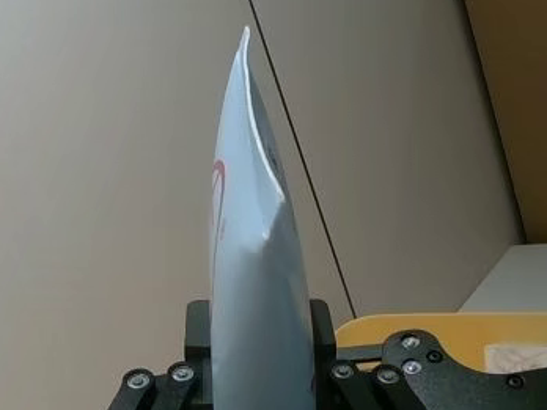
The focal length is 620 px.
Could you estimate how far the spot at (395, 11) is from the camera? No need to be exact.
80 centimetres.
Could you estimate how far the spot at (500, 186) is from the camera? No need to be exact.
100 centimetres.
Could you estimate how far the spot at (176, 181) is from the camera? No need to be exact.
51 centimetres.
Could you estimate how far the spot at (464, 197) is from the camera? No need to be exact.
90 centimetres.
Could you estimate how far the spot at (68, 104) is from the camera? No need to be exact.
44 centimetres.
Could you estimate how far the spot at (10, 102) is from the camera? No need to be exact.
41 centimetres.
